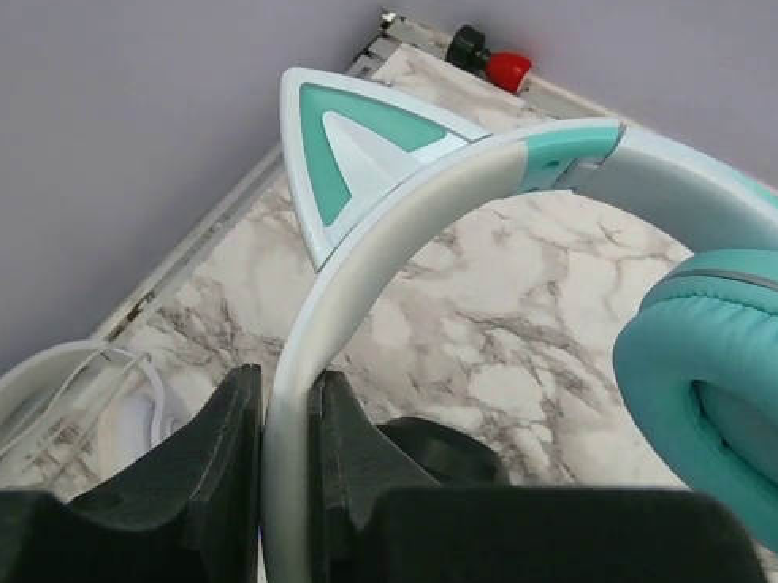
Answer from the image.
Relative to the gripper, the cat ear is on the right.
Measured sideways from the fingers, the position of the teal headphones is 3.5 inches to the right.
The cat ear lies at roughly 5.7 inches from the camera.
